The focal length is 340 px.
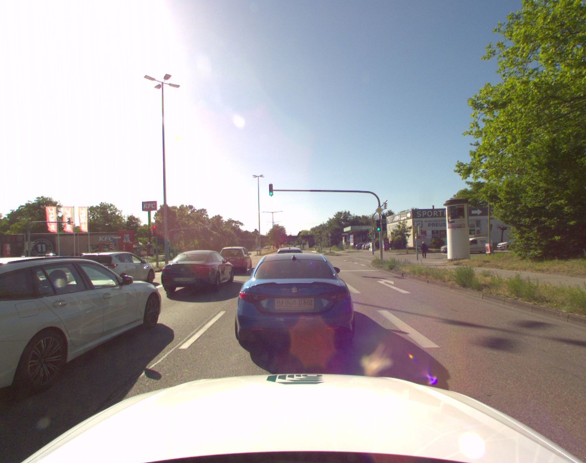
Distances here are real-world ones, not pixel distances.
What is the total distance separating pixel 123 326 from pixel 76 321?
129 centimetres

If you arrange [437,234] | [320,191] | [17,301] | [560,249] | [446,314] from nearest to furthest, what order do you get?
[17,301] < [446,314] < [560,249] < [320,191] < [437,234]

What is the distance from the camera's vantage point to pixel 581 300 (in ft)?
21.4

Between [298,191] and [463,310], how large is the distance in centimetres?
1802

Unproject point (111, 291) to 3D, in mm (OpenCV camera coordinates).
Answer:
(-2762, 903, 5113)

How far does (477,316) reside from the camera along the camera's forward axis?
7272 mm

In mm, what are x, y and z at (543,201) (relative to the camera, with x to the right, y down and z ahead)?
(10407, -1211, 14270)

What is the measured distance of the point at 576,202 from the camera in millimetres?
13042

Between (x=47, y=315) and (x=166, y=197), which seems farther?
(x=166, y=197)

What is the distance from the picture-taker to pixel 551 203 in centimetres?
1369

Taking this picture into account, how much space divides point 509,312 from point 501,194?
32.8 ft

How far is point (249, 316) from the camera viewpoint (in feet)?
15.3

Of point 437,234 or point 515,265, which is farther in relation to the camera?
point 437,234

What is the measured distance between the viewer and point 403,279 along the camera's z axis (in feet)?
50.8

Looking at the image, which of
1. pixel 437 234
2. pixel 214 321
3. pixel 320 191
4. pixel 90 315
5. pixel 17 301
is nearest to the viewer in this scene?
pixel 17 301

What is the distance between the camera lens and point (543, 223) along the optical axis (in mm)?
14483

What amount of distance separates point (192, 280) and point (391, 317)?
643 centimetres

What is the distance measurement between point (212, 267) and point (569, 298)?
930 centimetres

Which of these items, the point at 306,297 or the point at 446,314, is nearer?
the point at 306,297

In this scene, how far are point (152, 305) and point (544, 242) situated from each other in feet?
50.8

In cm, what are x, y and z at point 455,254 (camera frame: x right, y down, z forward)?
(1067, 153, 2233)

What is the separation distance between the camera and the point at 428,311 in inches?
307

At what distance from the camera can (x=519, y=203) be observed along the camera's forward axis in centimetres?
1572
